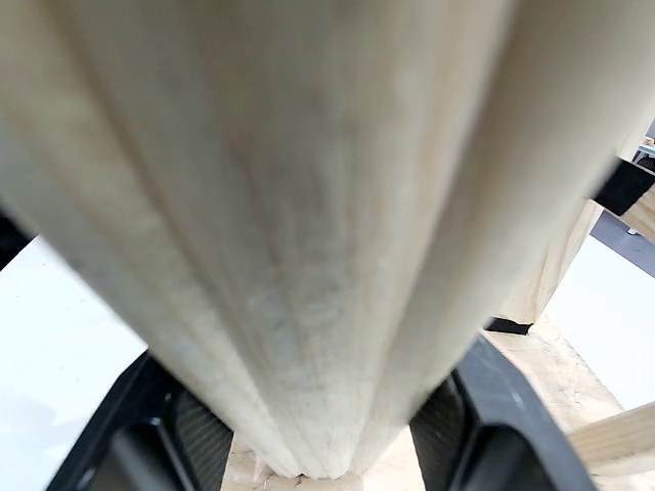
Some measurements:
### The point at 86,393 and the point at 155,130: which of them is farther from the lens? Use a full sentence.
Depth comparison of the point at 86,393 and the point at 155,130: the farther is the point at 86,393.

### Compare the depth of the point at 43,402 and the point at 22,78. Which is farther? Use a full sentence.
Of the point at 43,402 and the point at 22,78, the more distant from the viewpoint is the point at 43,402.

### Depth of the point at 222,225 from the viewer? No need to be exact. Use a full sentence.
Relative to the camera, the point at 222,225 sits at a depth of 40 mm.

